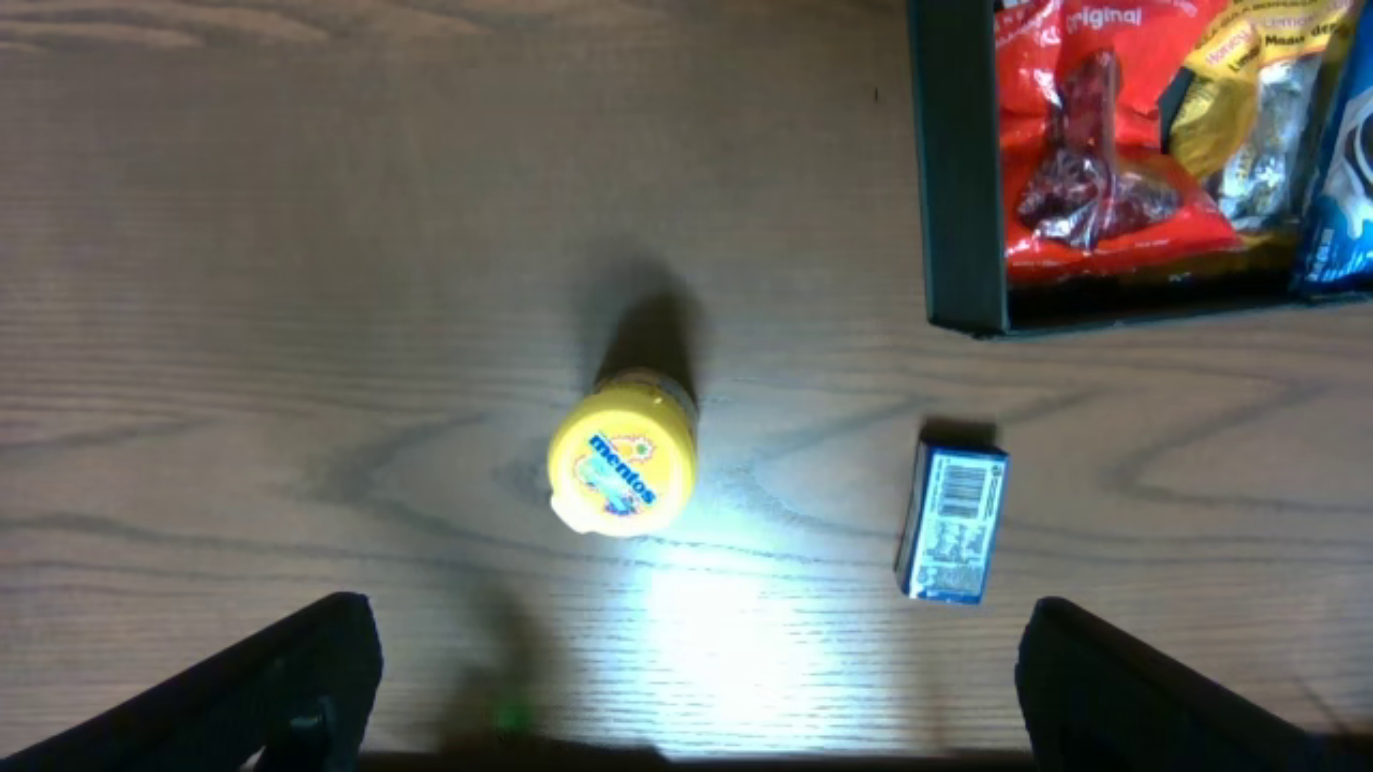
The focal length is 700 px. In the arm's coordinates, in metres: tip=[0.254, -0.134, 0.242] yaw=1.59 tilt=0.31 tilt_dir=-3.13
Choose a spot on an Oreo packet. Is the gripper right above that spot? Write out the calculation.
Oreo packet: pixel (1337, 232)
Spot straight below the gripper: (688, 388)
Offset right in the picture ≈ 0.263 m
Offset up in the picture ≈ 0.072 m
Picture right, in the arm's axes = (cos(yaw), sin(yaw)) = (cos(1.59), sin(1.59)) = (-0.019, 1.000)
Picture up, in the arm's axes = (-sin(yaw), cos(yaw)) = (-1.000, -0.019)
Move = offset right × picture right + offset up × picture up = 0.263 × (-0.019, 1.000) + 0.072 × (-1.000, -0.019) = (-0.077, 0.262) m
New position = tip + move = (0.254, -0.134) + (-0.077, 0.262) = (0.177, 0.128) m
Length of the move = √((-0.077)² + 0.262²) = 0.273 m
Lined up (within 0.02 m)? 0.273 ≥ 0.02, so no
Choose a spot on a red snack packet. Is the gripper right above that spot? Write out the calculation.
Red snack packet: pixel (1112, 213)
Spot straight below the gripper: (688, 388)
Offset right in the picture ≈ 0.170 m
Offset up in the picture ≈ 0.078 m
Picture right, in the arm's axes = (cos(yaw), sin(yaw)) = (cos(1.59), sin(1.59)) = (-0.019, 1.000)
Picture up, in the arm's axes = (-sin(yaw), cos(yaw)) = (-1.000, -0.019)
Move = offset right × picture right + offset up × picture up = 0.170 × (-0.019, 1.000) + 0.078 × (-1.000, -0.019) = (-0.081, 0.169) m
New position = tip + move = (0.254, -0.134) + (-0.081, 0.169) = (0.173, 0.035) m
Length of the move = √((-0.081)² + 0.169²) = 0.187 m
Lined up (within 0.02 m)? 0.187 ≥ 0.02, so no
